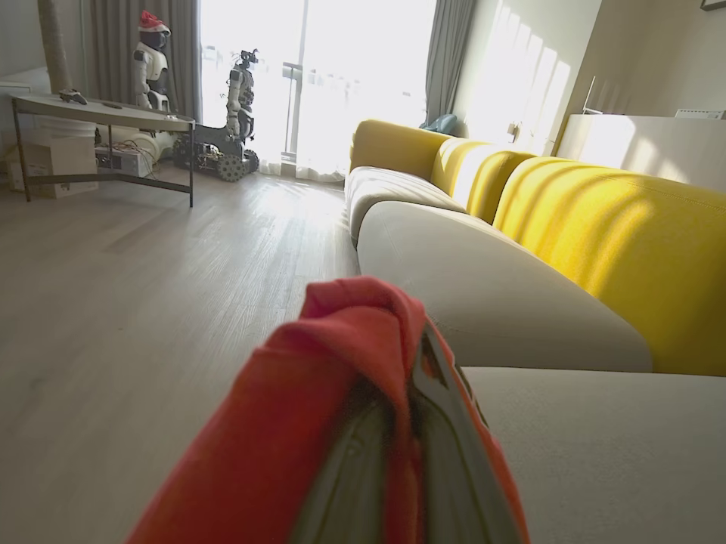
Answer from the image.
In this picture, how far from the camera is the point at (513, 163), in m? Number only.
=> 1.738
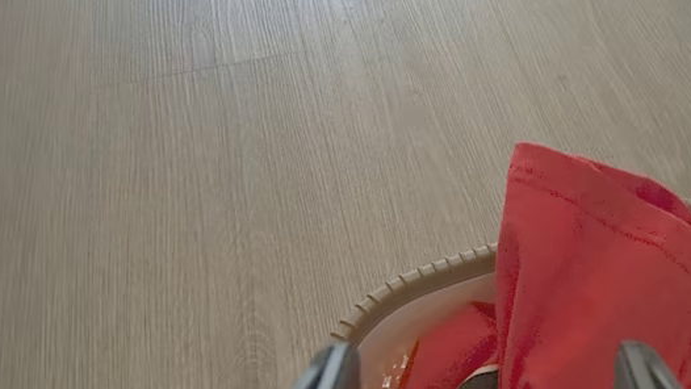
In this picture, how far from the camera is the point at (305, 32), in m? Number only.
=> 0.651
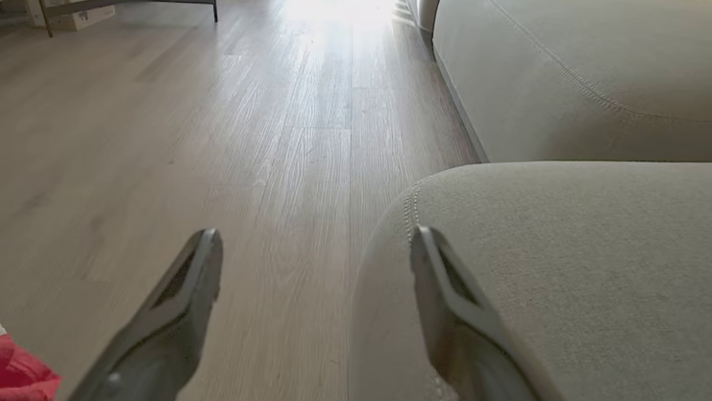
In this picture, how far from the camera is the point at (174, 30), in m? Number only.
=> 2.002
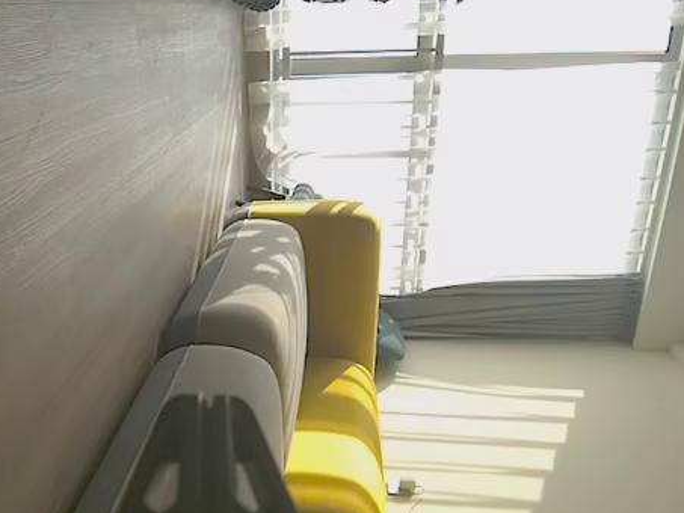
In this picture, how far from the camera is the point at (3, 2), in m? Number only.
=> 1.057
